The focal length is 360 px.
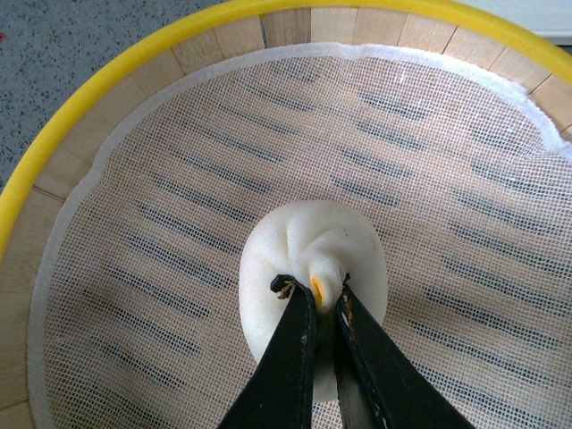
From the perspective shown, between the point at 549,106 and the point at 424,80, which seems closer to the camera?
the point at 549,106

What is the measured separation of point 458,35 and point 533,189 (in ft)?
0.200

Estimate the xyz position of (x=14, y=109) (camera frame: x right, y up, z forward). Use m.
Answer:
(-0.150, 0.061, 0.196)

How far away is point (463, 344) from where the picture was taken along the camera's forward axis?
124 millimetres

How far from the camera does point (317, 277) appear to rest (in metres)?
0.085

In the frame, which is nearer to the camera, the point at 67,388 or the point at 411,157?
the point at 67,388

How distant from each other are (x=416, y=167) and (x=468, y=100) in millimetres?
31

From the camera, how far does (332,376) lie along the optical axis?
0.082m

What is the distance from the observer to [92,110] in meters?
0.122

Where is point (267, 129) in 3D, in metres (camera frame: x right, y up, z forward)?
(-0.008, 0.038, 0.149)

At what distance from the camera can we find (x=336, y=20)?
130 millimetres

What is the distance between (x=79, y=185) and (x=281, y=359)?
10.4 cm

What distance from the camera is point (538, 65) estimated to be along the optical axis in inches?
4.58

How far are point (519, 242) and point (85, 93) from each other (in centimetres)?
16.2

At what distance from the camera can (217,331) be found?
0.425ft

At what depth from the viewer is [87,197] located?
132 mm

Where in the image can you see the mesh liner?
[179,179]
